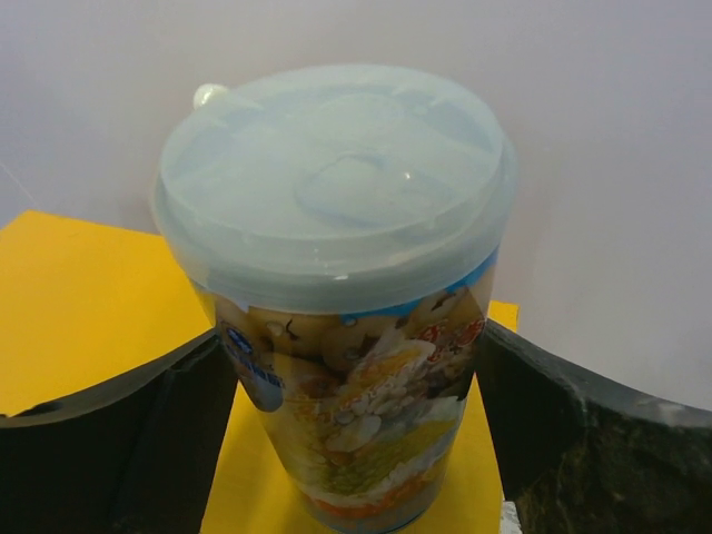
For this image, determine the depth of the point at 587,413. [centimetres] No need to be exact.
7 cm

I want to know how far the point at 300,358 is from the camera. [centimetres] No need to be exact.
7 cm

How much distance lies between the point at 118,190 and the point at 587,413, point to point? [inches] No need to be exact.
17 in

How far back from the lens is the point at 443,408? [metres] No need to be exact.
0.11 m

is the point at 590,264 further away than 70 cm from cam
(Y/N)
N

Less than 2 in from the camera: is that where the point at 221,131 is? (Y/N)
N

